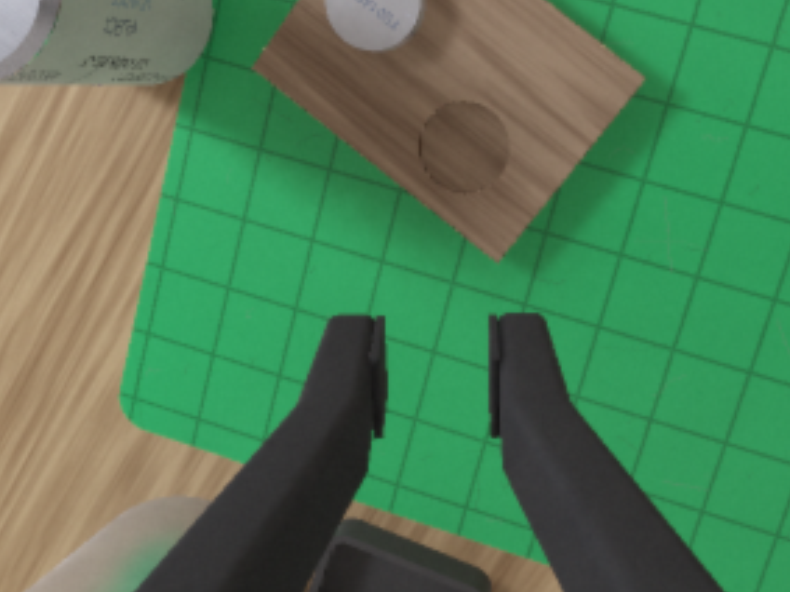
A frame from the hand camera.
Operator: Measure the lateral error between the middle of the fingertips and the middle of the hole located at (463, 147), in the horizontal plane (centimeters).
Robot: Approximately 4 centimeters.
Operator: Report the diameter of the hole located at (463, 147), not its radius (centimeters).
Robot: Approximately 4 centimeters.
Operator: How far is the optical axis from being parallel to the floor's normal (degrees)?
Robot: Approximately 18 deg.
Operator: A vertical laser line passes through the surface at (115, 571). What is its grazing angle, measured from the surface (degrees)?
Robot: Approximately 2 deg.
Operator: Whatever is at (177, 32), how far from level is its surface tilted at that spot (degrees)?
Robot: Approximately 90 deg.
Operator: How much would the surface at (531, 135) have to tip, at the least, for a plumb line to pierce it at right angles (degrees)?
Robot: Approximately 0 deg.
